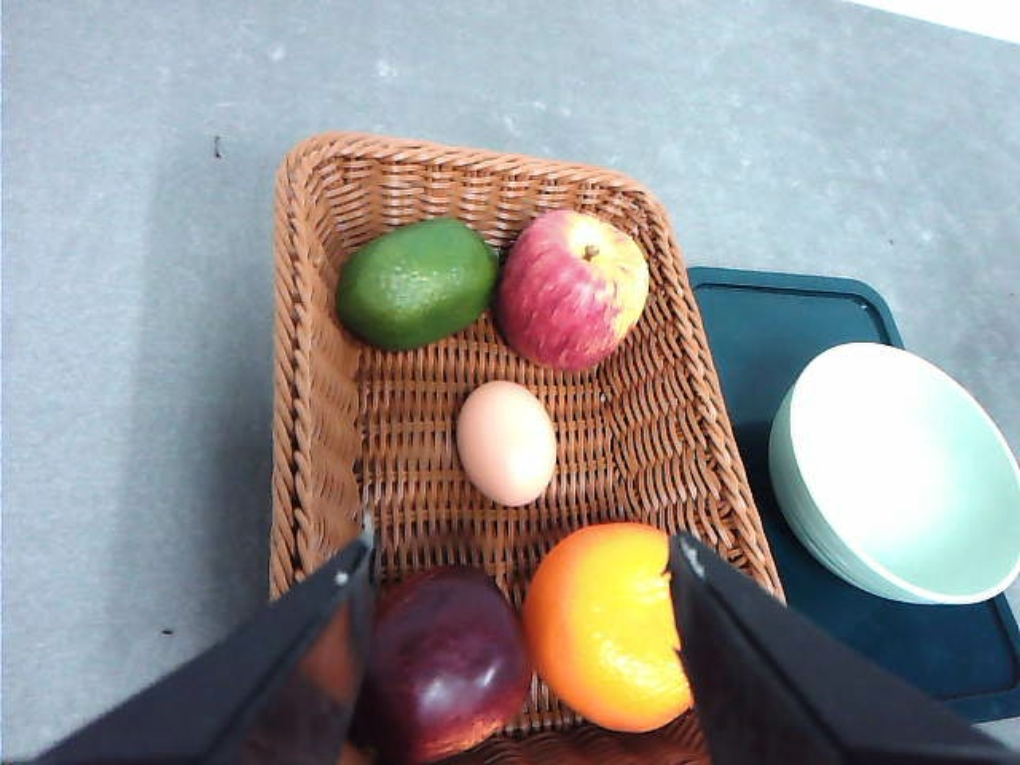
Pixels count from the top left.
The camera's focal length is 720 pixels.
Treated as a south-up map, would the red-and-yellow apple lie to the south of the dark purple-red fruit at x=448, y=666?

yes

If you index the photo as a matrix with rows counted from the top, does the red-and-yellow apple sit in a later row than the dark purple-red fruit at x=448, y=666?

no

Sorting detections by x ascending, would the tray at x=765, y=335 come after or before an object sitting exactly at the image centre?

after

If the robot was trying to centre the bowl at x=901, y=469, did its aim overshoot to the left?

yes

